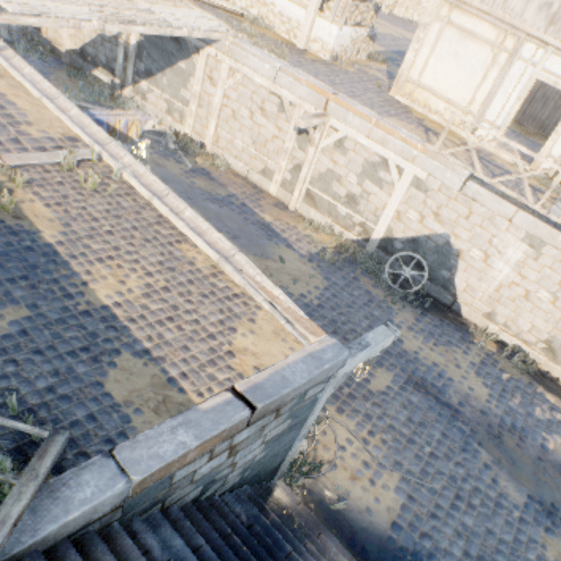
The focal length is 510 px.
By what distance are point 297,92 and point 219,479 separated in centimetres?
1171

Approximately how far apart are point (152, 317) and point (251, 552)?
116 inches

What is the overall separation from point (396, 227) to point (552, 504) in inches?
316

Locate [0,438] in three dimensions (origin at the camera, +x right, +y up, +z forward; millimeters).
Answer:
(-2215, -1269, 3979)

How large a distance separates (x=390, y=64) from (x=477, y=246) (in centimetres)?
1081

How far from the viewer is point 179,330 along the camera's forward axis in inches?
219

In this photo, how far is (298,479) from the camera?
26.6 ft

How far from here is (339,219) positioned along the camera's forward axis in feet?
50.5

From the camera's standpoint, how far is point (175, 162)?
15.9 m

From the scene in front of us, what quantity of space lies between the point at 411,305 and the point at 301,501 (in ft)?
24.0

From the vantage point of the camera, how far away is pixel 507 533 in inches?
341

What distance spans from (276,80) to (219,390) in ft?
39.1

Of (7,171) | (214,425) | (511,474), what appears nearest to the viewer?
(214,425)

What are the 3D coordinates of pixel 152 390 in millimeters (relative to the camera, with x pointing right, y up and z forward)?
(-1215, -1075, 4802)

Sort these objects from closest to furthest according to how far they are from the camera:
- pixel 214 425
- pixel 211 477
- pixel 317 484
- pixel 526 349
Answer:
pixel 214 425
pixel 211 477
pixel 317 484
pixel 526 349

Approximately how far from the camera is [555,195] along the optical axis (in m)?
14.5

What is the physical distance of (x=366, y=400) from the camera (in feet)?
33.8

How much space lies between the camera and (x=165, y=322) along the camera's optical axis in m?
5.60

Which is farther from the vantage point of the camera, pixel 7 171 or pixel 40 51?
pixel 40 51

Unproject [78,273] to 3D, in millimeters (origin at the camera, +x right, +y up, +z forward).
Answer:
(-2247, 43, 5797)

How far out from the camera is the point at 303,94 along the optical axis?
48.0ft

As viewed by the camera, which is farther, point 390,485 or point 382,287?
point 382,287
